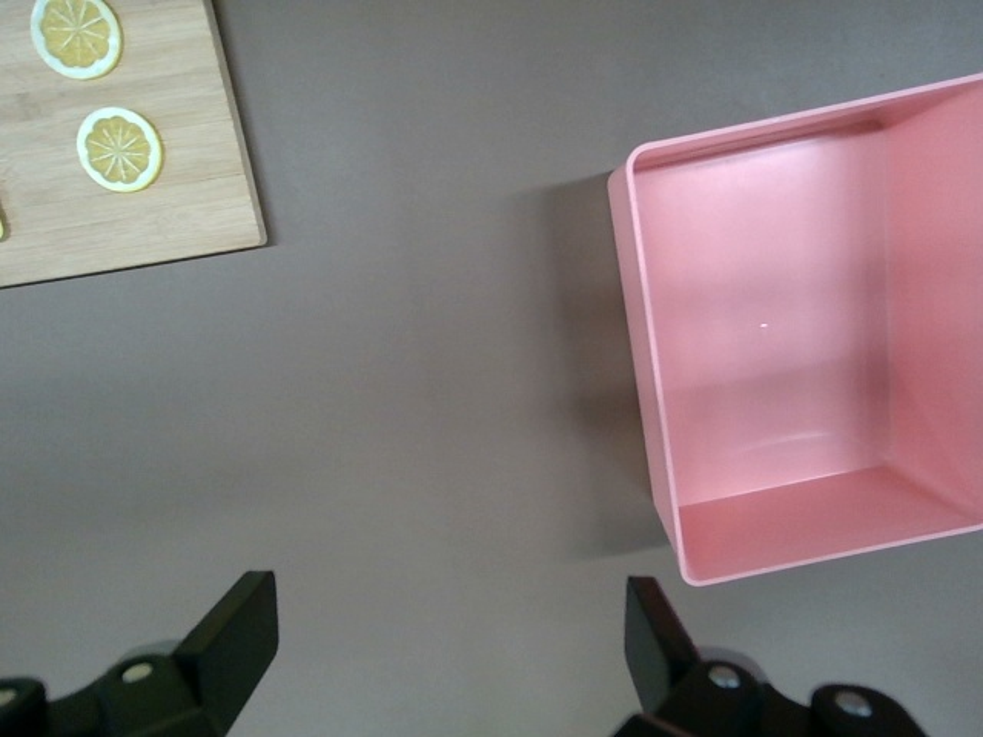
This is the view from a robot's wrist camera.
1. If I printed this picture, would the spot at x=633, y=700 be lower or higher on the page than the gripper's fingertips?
In the picture, the spot at x=633, y=700 appears lower than the gripper's fingertips.
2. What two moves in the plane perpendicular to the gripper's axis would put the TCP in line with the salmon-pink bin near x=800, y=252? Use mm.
Go 264 mm right and 119 mm up.
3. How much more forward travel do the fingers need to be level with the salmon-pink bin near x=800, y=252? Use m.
Around 0.33 m to go.
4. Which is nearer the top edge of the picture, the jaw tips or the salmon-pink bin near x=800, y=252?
The salmon-pink bin near x=800, y=252 is nearer the top of the picture than the jaw tips.
